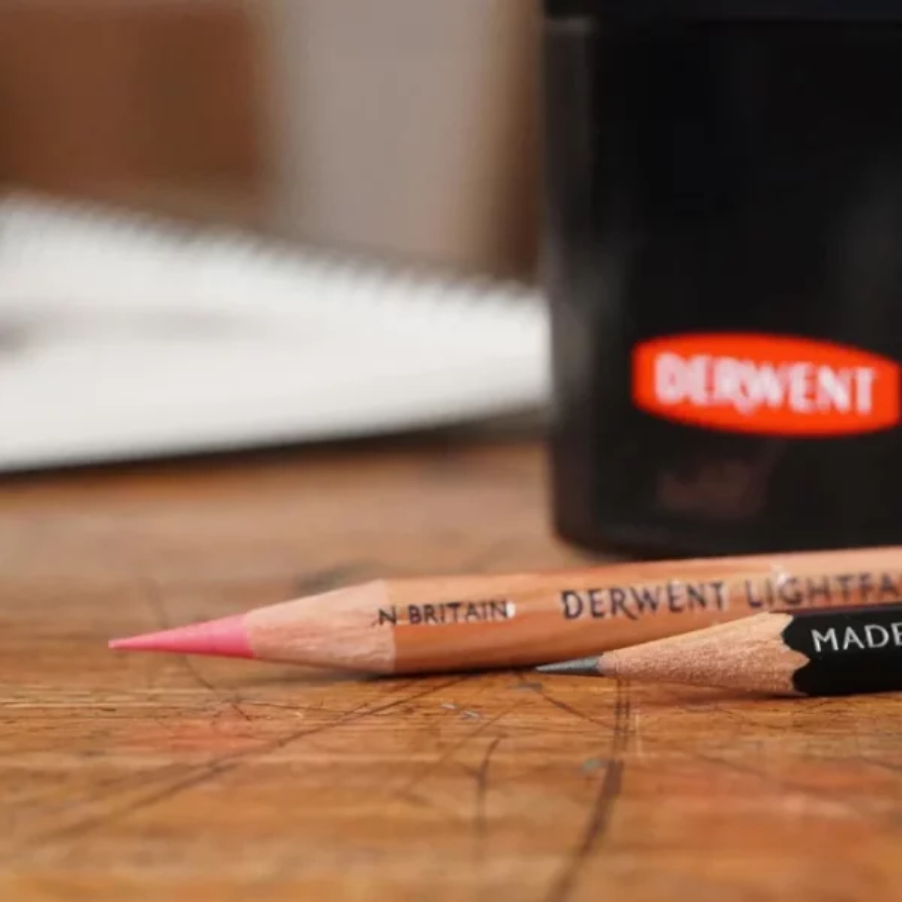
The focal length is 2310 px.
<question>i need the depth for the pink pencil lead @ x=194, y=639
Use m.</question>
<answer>0.200 meters</answer>
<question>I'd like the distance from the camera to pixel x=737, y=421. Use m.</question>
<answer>0.238 meters</answer>
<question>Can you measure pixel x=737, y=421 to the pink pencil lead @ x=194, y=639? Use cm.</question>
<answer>6.7 centimeters</answer>
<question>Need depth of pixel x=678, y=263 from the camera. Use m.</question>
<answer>0.236 meters</answer>
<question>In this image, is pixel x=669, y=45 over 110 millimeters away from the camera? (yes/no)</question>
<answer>yes</answer>
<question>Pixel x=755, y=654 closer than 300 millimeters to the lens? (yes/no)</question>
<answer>yes</answer>
